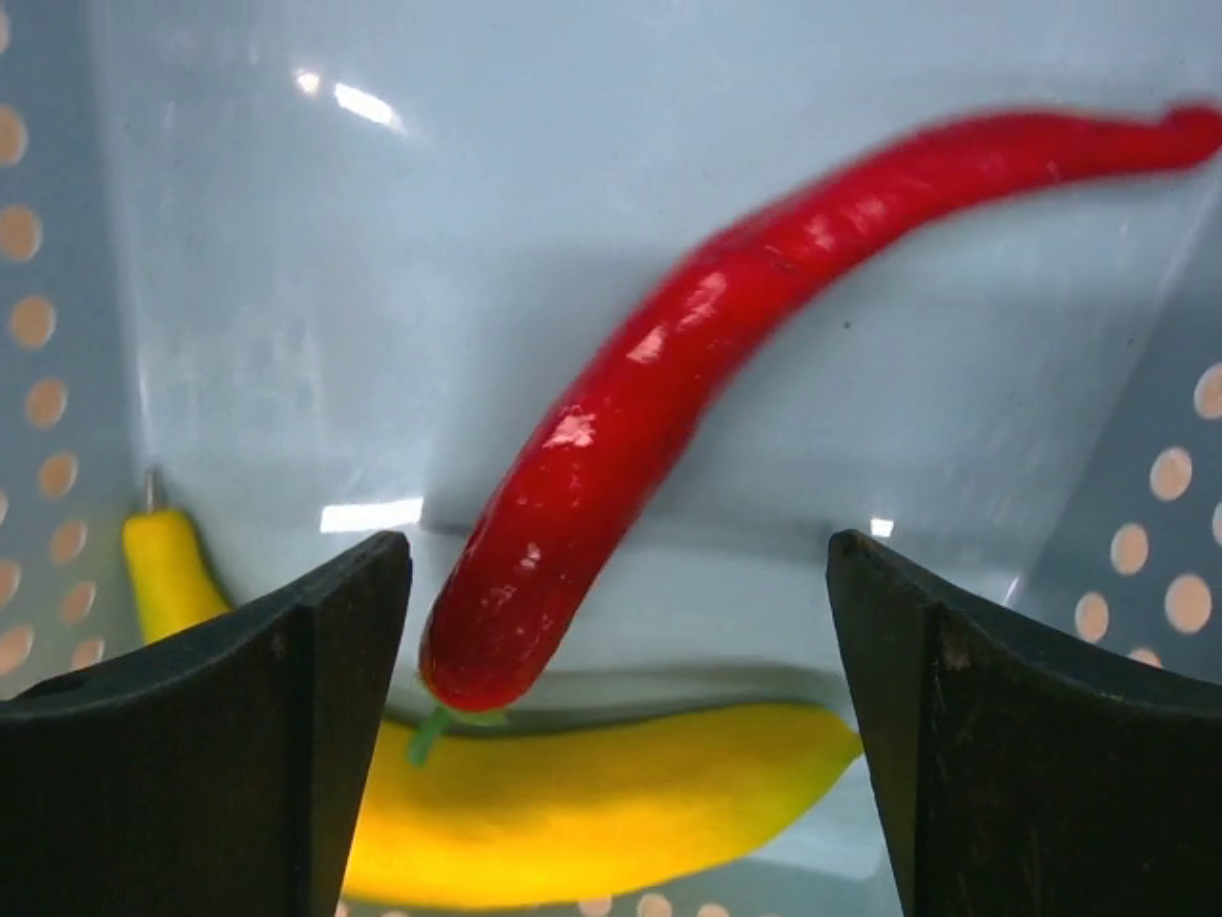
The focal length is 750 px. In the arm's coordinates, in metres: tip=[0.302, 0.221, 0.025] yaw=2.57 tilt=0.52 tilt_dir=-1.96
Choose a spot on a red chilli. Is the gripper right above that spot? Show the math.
Red chilli: pixel (604, 447)
Where the gripper would land: (618, 548)
Error right in the image ≈ 0.000 m
Error up in the image ≈ 0.027 m
Image right, in the arm's axes = (cos(yaw), sin(yaw)) = (cos(2.57), sin(2.57)) = (-0.841, 0.541)
Image up, in the arm's axes = (-sin(yaw), cos(yaw)) = (-0.541, -0.841)
Move = error right * image right + error up * image up = 0.000 * (-0.841, 0.541) + 0.027 * (-0.541, -0.841) = (-0.015, -0.023) m
New position = tip + move = (0.302, 0.221) + (-0.015, -0.023) = (0.287, 0.198) m
Distance to move = sqrt((-0.015)^2 + (-0.023)^2) = 0.027 m
Lined up (within 0.02 m)? 0.027 >= 0.02, so no
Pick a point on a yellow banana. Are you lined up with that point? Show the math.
Yellow banana: pixel (613, 810)
Where the gripper would land: (618, 548)
Error right in the image ≈ 0.001 m
Error up in the image ≈ -0.053 m
Image right, in the arm's axes = (cos(yaw), sin(yaw)) = (cos(2.57), sin(2.57)) = (-0.841, 0.541)
Image up, in the arm's axes = (-sin(yaw), cos(yaw)) = (-0.541, -0.841)
Move = error right * image right + error up * image up = 0.001 * (-0.841, 0.541) + (-0.053) * (-0.541, -0.841) = (0.028, 0.045) m
New position = tip + move = (0.302, 0.221) + (0.028, 0.045) = (0.330, 0.266) m
Distance to move = sqrt(0.028^2 + 0.045^2) = 0.053 m
Lined up (within 0.02 m)? 0.053 >= 0.02, so no
